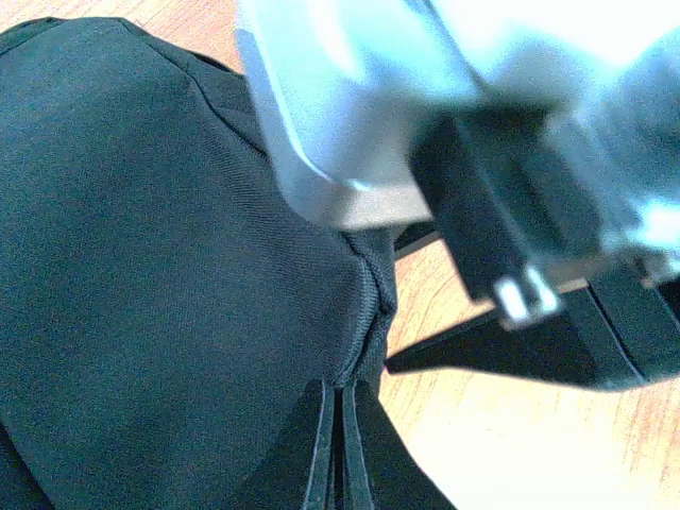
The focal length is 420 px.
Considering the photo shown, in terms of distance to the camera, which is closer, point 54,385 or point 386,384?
point 54,385

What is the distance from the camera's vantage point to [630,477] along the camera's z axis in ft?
0.70

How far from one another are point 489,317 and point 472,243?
75mm

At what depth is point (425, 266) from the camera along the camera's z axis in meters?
0.25

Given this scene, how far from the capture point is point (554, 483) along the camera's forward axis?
0.21 metres

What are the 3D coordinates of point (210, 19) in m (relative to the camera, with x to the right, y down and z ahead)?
(-0.095, -0.181, 0.313)

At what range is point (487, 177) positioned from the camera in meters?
0.03

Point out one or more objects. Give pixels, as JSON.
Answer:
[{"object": "bag", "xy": [159, 244]}]

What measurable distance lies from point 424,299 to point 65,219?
188mm

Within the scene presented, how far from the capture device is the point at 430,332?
23.6cm

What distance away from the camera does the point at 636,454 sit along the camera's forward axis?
0.22 metres

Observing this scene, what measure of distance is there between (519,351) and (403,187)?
6.9 cm

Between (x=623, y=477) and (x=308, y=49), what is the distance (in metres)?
0.27

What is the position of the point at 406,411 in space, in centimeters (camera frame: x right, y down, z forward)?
(3.7, 8.2, 22.0)

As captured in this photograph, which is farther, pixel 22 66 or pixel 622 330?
pixel 22 66

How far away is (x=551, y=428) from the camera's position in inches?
8.70

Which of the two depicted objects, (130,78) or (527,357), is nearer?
(527,357)

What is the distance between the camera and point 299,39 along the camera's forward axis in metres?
0.04
